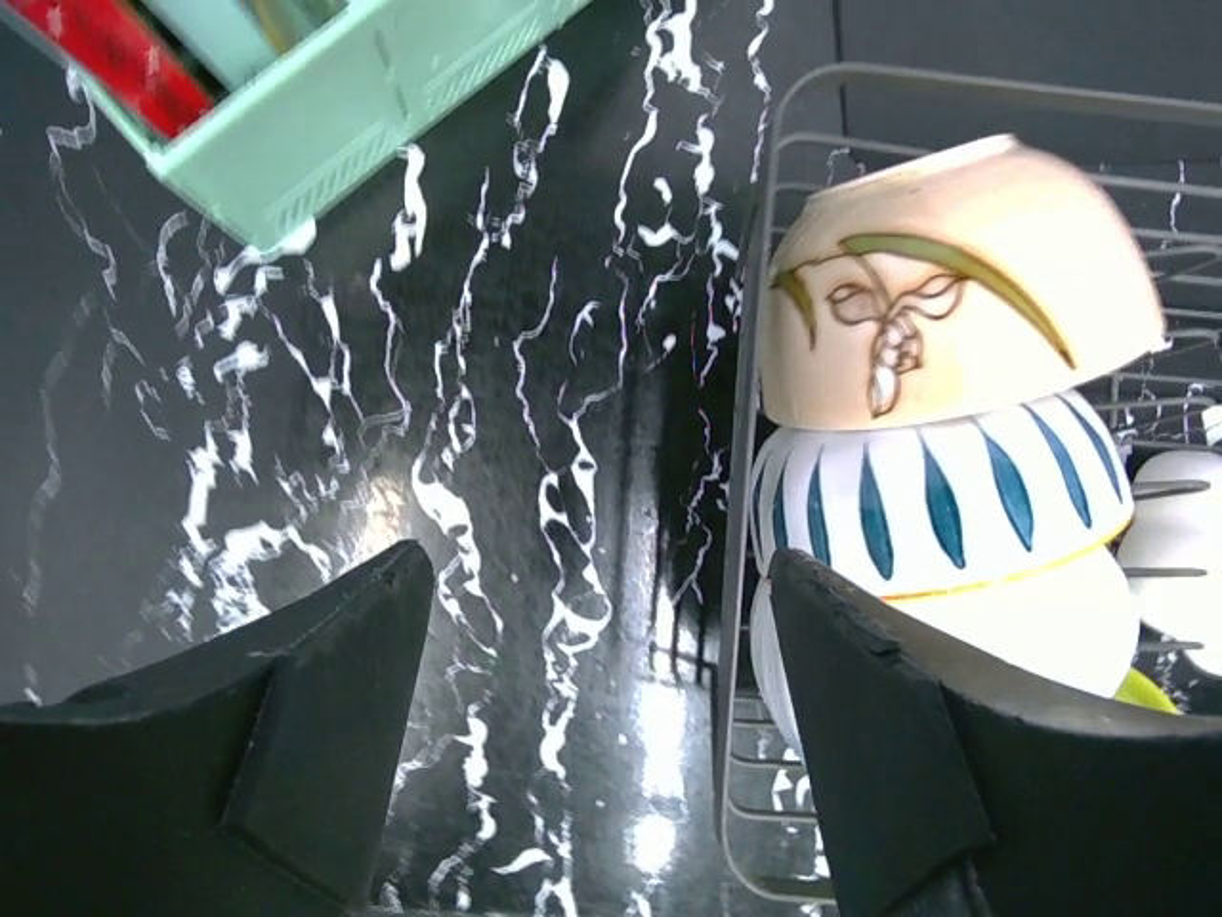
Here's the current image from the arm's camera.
Quick check: the tan bowl @ column 961, row 281 wider than 100 millimetres? Yes or no?
Answer: No
I'd like to know the width of the white bowl @ column 951, row 505. I need it in millimetres. Leave out the unit.
Answer: 42
Can you estimate how far the white bowl @ column 951, row 505 is from the tan bowl @ column 961, row 281 (millimetres)? Leave out the unit.
Answer: 56
Between the white bowl @ column 951, row 505 and the dish rack @ column 1159, row 402, what's closest to the camera?
Answer: white bowl
What's the z-distance of the mint-green plastic file organiser @ column 277, row 153 from the camera (millimetres)? Leave out the unit.
Answer: 259
please estimate depth for the tan bowl @ column 961, row 281
I need it in millimetres. Leave out the unit.
Answer: 184
